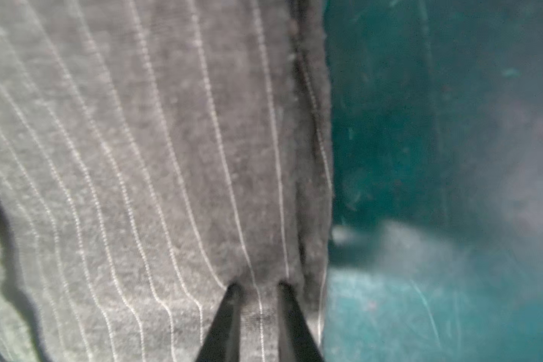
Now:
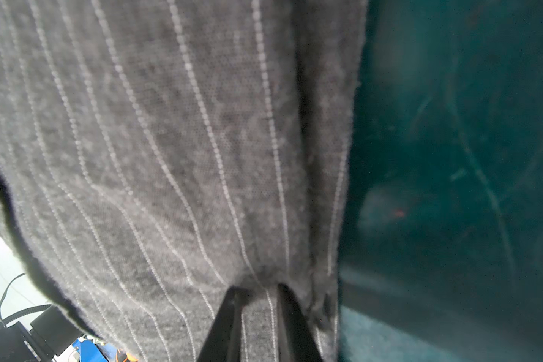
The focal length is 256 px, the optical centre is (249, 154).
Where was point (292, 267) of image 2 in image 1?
moved
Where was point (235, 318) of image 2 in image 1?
on the gripper
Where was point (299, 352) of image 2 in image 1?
on the gripper
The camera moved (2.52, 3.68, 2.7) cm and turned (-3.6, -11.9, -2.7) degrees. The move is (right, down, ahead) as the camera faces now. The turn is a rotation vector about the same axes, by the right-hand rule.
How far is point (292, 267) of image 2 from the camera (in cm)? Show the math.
Same point in image 1: it moved, so can't triangulate
Depth by eye: about 7.7 cm
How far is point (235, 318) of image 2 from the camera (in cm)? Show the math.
Same point in image 1: it moves with the camera, so can't triangulate
Depth by eye: about 7.7 cm
